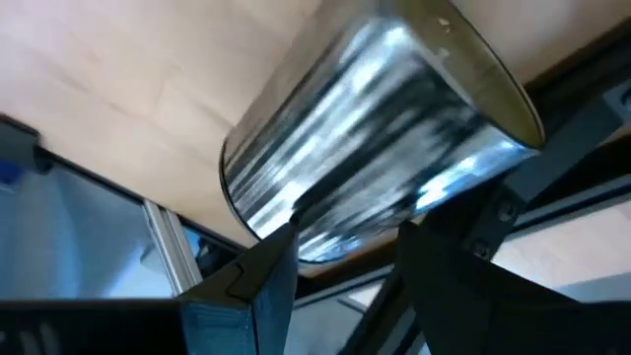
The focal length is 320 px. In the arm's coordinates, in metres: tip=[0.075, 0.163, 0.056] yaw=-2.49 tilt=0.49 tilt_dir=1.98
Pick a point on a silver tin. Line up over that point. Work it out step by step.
Silver tin: at (375, 129)
Where the gripper would land: (355, 134)
Offset right in the picture ≈ 0.004 m
Offset up in the picture ≈ 0.041 m
Picture right, in the arm's axes = (cos(yaw), sin(yaw)) = (cos(-2.49), sin(-2.49)) = (-0.795, -0.606)
Picture up, in the arm's axes = (-sin(yaw), cos(yaw)) = (0.606, -0.795)
Move = offset right × picture right + offset up × picture up = 0.004 × (-0.795, -0.606) + 0.041 × (0.606, -0.795) = (0.022, -0.035) m
New position = tip + move = (0.075, 0.163) + (0.022, -0.035) = (0.097, 0.128) m
Length of the move = √(0.022² + (-0.035)²) = 0.041 m
Already lined up (within 0.02 m)? 0.041 ≥ 0.02, so no
